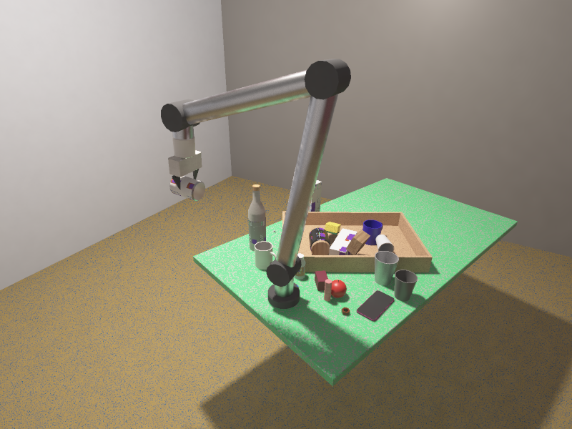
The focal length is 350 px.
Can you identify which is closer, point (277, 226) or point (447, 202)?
point (277, 226)

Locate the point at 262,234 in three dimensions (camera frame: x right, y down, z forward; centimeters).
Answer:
(-10.4, 8.9, 153.0)

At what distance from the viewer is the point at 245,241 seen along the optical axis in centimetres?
163.9

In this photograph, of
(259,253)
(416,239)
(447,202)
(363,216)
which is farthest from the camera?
(447,202)

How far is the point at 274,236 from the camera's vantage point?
1.683 m

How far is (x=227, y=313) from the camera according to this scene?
8.115ft

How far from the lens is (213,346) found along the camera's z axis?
2213mm

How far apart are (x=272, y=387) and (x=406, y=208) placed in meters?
1.250

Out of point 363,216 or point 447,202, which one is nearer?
point 363,216

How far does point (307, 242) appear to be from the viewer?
1635mm

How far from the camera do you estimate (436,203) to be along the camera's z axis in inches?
80.12

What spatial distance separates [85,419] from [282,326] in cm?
136.1

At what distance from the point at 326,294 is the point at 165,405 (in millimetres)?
1221

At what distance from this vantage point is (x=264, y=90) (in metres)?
0.947

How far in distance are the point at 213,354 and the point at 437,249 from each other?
144.6 centimetres

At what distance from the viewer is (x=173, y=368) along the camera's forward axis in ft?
6.770

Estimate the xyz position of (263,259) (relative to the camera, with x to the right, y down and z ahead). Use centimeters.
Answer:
(-9.1, 18.4, 142.2)

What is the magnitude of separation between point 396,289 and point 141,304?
6.434 ft

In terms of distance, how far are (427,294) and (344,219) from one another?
0.574 meters

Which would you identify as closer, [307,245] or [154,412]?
[307,245]

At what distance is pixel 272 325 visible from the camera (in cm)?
116.9

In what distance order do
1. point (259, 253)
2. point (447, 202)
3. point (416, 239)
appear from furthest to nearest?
point (447, 202), point (416, 239), point (259, 253)

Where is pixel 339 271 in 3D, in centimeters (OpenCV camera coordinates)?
(21.7, 23.2, 143.3)
